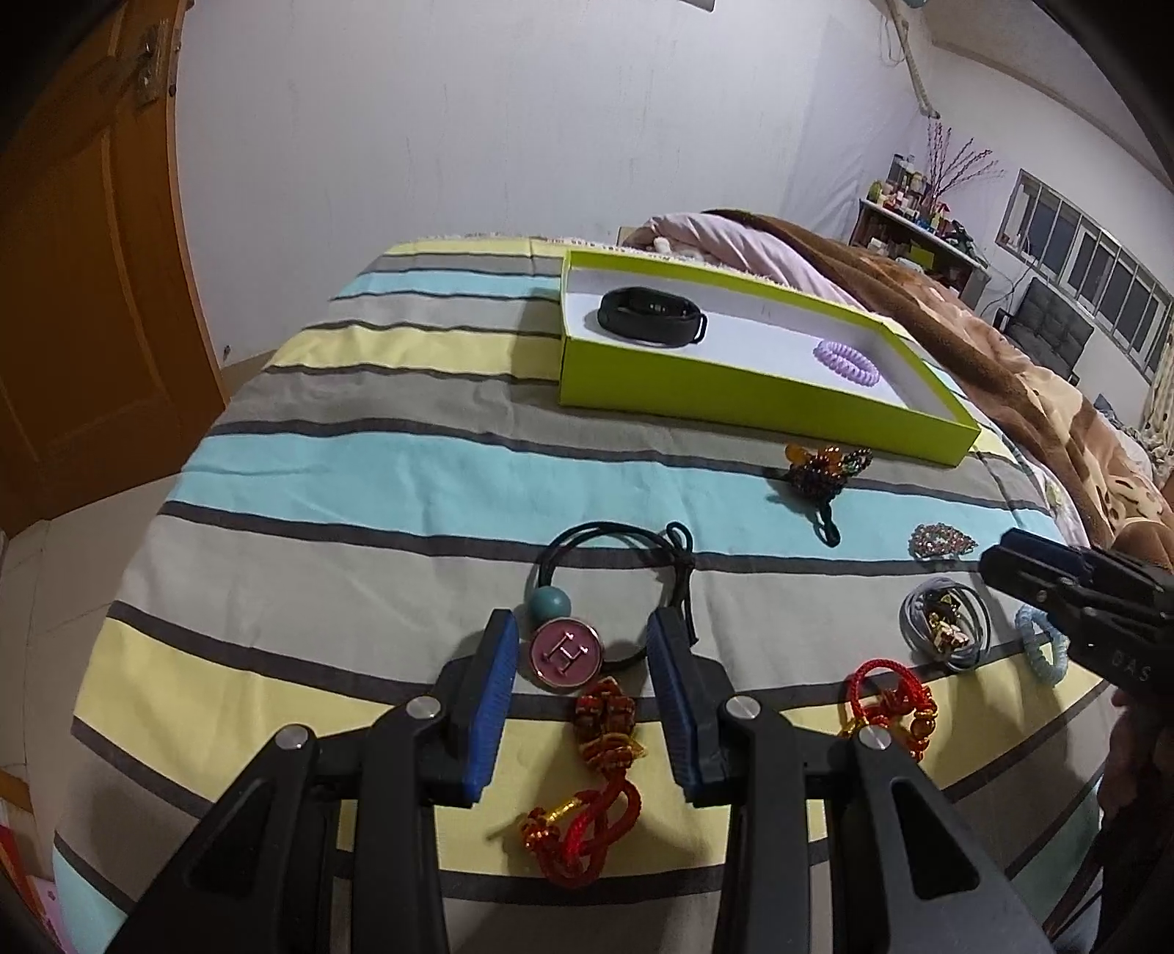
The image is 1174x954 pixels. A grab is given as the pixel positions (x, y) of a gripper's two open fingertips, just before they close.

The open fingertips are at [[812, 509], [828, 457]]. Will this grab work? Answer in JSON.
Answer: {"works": true}

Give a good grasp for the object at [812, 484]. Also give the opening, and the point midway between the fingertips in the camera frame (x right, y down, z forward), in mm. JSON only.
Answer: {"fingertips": [[812, 450], [835, 524]], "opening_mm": 48, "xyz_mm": [110, -9, 182]}

